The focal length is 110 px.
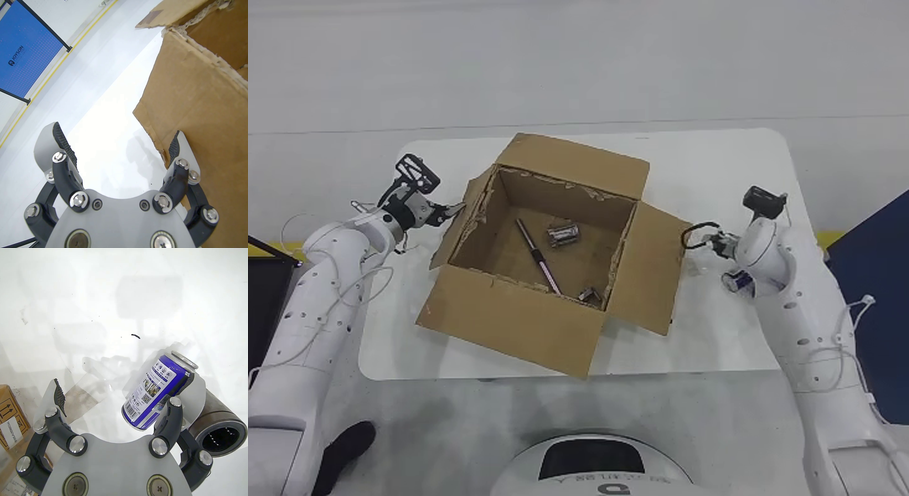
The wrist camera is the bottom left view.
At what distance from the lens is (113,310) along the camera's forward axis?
13.5cm

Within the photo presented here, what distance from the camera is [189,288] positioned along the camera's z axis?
0.119m

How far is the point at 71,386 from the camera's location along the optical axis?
0.178 m

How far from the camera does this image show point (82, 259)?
118 millimetres

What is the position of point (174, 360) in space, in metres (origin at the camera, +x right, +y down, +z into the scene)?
(0.049, -0.011, 0.112)

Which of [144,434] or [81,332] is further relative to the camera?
[144,434]

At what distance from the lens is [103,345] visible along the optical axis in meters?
0.151

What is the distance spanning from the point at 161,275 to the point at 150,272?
13 millimetres

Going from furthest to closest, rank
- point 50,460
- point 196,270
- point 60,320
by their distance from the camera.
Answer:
1. point 50,460
2. point 60,320
3. point 196,270

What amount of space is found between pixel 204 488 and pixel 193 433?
0.926ft

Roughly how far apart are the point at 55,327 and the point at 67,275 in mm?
65

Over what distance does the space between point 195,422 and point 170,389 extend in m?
0.040

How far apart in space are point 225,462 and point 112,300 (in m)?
0.351

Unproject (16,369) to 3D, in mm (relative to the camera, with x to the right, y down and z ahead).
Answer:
(-179, -3, 179)

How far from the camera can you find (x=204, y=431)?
0.099m

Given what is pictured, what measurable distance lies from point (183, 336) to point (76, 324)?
0.452ft

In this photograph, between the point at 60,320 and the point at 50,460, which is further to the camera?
the point at 50,460

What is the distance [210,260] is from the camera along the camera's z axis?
0.350 feet

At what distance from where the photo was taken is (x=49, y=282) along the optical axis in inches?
5.09

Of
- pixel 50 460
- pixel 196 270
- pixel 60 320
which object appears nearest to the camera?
pixel 196 270

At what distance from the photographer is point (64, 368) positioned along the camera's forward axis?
0.168m

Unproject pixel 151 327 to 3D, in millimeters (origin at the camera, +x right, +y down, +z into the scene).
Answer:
(32, -53, 137)

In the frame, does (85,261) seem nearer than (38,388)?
Yes
